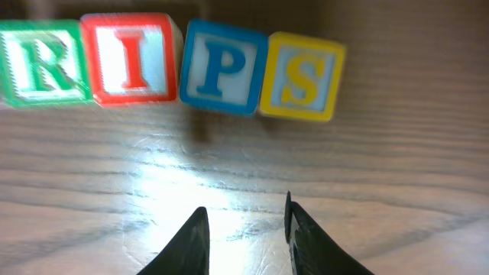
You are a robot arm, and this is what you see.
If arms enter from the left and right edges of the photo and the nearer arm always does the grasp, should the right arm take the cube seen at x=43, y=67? No
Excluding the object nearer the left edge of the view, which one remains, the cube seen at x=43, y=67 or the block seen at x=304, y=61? The block
